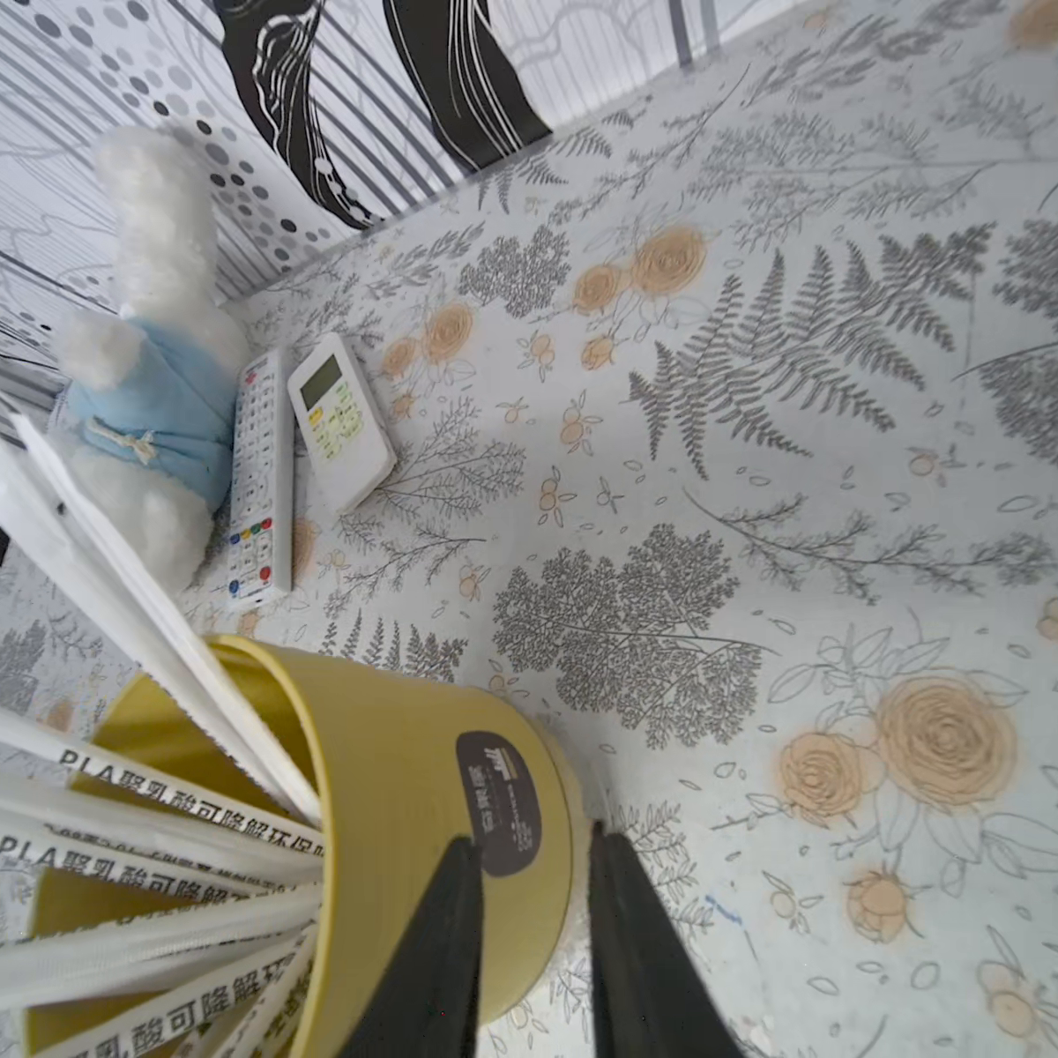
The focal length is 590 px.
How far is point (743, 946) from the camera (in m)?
0.210
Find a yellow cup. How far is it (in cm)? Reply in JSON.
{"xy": [429, 762], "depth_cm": 15.3}
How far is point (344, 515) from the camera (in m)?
0.381
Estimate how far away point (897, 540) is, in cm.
22.2
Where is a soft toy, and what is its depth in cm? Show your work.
Location: (152, 365)
Edges: (56, 341), (238, 374)
Apparent span = sqrt((238 - 56)^2 + (374 - 341)^2) = 185 px
Actual span: about 11.5 cm
Distance = focal length * actual span / apparent span = 590 * 11.5 / 185 = 36.7 cm
